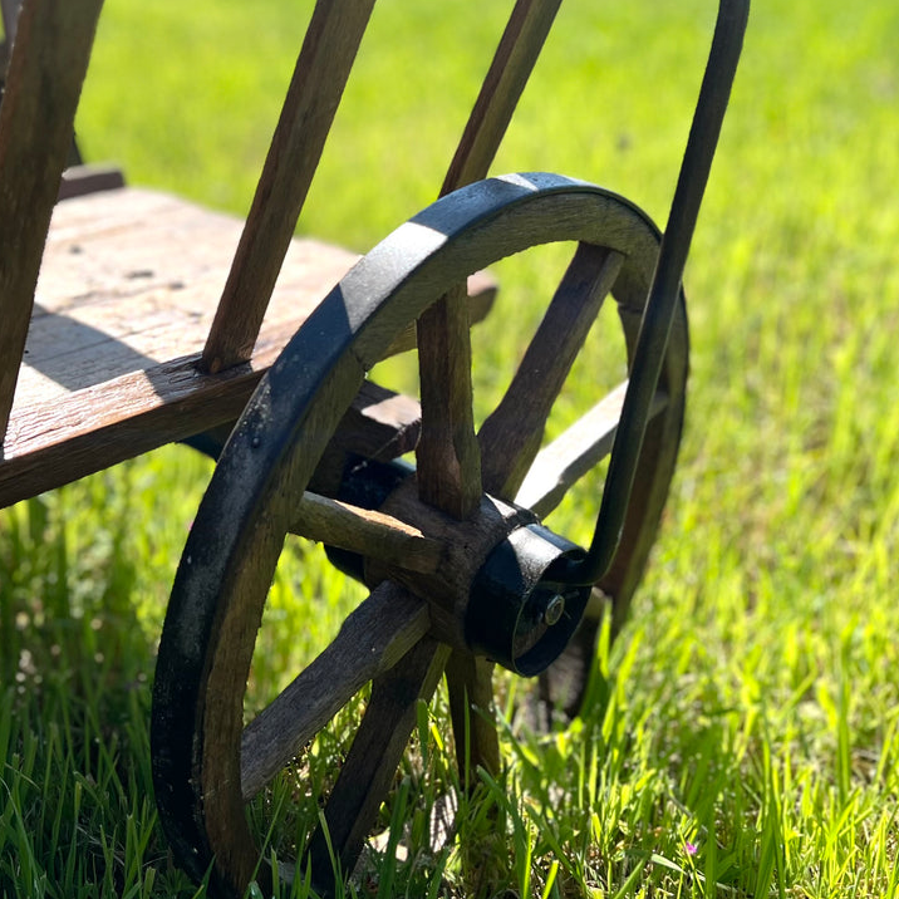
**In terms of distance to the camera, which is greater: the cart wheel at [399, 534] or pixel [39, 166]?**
The cart wheel at [399, 534].

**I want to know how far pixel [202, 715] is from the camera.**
Approximately 0.832 m.

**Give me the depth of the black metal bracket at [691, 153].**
Approximately 0.868 m.

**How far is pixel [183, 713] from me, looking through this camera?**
Approximately 0.831 m.

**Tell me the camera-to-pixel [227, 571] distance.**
Approximately 0.815 m.

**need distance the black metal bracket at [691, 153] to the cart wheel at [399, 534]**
Approximately 0.233 m.

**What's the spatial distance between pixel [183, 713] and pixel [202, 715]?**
Approximately 0.008 m.

